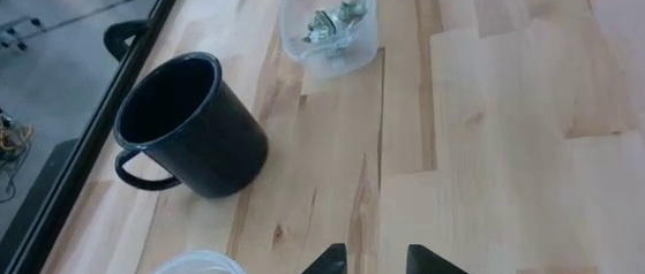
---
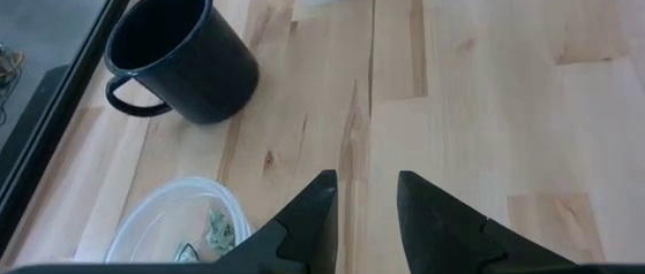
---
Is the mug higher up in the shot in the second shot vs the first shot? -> yes
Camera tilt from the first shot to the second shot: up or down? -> down
